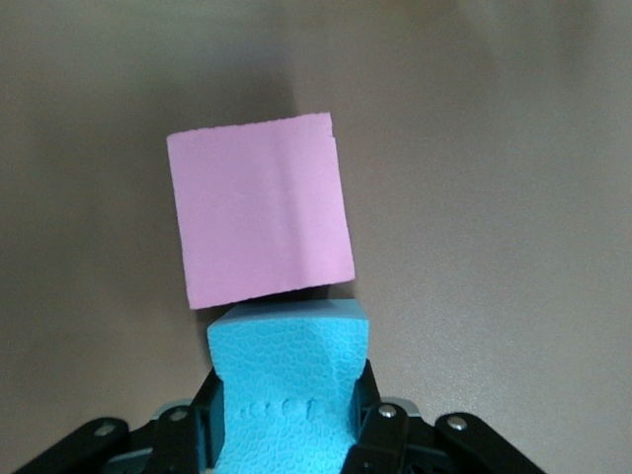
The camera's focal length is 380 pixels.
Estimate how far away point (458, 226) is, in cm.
19.7
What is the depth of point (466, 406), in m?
0.193
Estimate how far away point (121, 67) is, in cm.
20.7
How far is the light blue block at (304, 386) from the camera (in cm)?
13.0
